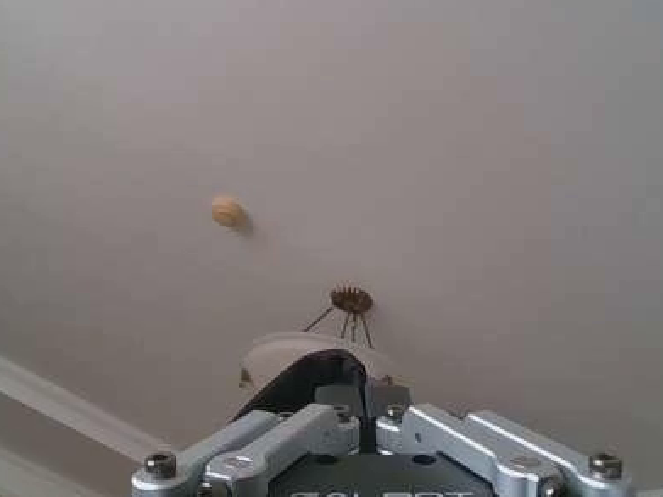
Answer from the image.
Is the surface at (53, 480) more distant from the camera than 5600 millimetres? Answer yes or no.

No

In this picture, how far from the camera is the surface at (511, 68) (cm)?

124.8 centimetres

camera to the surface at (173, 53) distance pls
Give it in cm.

140.8 centimetres

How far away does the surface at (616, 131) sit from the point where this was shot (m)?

1.272 metres

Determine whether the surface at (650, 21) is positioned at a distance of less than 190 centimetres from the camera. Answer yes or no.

Yes

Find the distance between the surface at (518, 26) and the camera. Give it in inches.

46.8 inches

